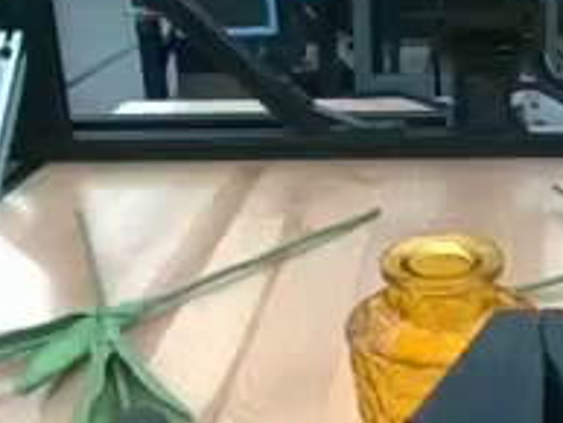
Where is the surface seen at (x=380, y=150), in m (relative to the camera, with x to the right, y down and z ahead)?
(0.081, -0.049, 0.758)

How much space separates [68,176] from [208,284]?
0.247m

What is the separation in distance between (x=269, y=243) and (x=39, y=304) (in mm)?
142

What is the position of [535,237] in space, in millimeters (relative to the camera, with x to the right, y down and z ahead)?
(162, 17, 586)

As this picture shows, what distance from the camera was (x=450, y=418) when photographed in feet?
0.245

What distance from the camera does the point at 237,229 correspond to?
64.5cm

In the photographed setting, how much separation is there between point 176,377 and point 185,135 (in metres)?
0.359

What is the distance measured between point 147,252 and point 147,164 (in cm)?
17.9

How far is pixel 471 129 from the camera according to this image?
743mm

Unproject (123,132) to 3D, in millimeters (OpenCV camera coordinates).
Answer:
(-126, -66, 816)

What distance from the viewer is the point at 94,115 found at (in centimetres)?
86.9

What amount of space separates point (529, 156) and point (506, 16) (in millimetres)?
115

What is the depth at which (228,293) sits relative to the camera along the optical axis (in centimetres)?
55.6

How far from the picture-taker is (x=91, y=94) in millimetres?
4165

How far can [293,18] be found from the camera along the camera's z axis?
284.9 centimetres

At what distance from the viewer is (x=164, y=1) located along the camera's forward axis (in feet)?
2.473

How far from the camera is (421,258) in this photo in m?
0.344
